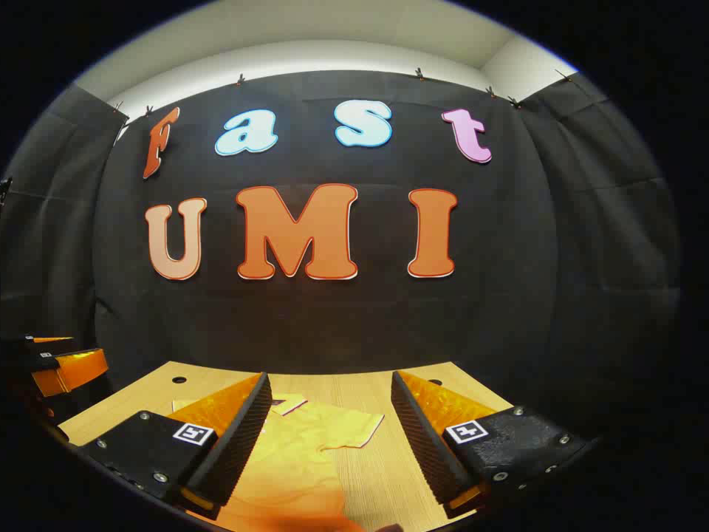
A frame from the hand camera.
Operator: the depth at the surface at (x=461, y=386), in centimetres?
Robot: Depth: 54.8 centimetres.
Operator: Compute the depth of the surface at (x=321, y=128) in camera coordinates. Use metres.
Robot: The surface at (x=321, y=128) sits about 0.627 metres away.
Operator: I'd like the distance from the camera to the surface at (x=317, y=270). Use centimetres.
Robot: 66.0 centimetres.
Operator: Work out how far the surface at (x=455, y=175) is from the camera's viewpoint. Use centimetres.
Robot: Somewhere near 68.5 centimetres.
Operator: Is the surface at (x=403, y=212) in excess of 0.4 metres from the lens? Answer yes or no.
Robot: yes
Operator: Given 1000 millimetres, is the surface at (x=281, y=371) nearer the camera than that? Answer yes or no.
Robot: yes
